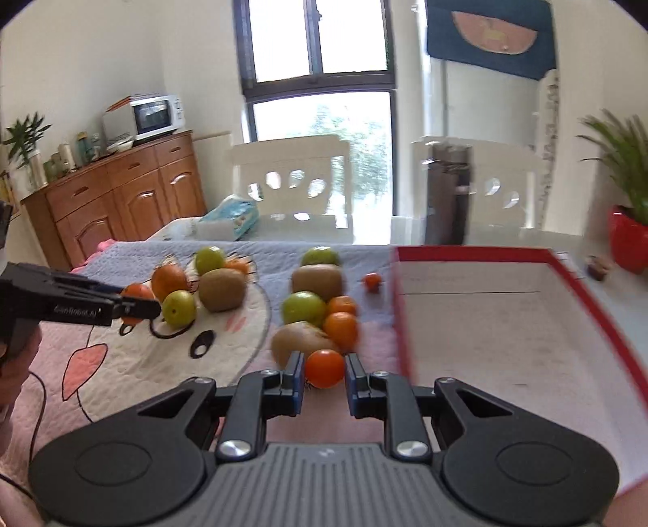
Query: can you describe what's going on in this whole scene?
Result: a dark gripper is reaching over a table covered with a cartoon-patterned cloth, where green, orange and brown fruits are scattered beside a white tray with a red rim. another gripper held by a hand comes in from the left. behind the table there are white chairs, a tall window and a wooden cabinet with a microwave on top.
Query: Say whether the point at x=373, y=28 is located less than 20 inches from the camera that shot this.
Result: no
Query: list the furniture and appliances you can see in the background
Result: white chairs, a wooden cabinet, a microwave
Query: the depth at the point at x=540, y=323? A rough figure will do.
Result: 12 inches
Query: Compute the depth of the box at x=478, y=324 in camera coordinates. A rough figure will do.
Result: 12 inches
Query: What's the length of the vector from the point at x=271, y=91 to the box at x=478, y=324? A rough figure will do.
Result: 79 inches
